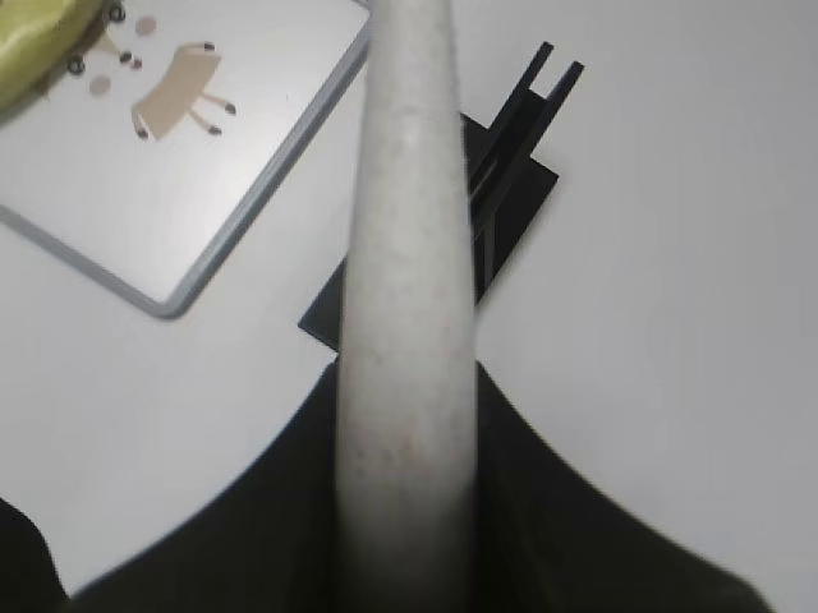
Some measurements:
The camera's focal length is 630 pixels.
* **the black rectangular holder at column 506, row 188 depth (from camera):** 10 in
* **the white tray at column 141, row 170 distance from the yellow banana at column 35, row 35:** 3 in
